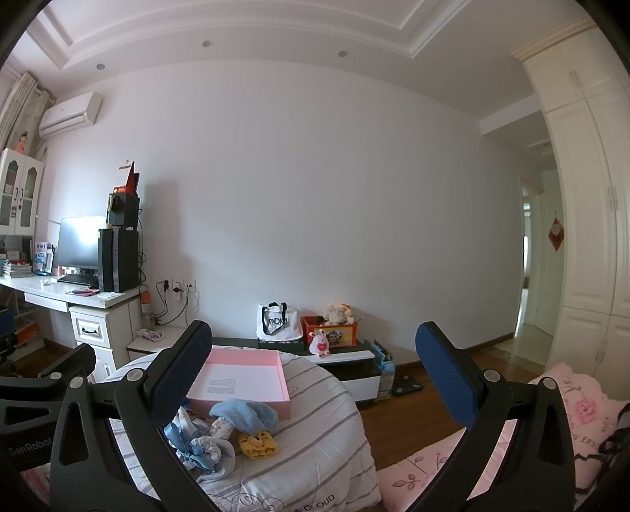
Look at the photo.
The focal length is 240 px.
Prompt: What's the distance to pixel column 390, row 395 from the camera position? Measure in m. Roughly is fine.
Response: about 1.54 m

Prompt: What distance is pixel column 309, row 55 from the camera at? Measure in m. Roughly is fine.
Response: about 1.56 m

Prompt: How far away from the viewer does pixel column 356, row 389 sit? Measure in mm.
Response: about 1399 mm

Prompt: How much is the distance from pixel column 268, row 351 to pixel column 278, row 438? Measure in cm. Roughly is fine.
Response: about 31 cm

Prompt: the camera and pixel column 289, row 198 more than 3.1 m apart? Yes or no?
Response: no

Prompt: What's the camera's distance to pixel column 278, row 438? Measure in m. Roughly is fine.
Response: about 0.33 m

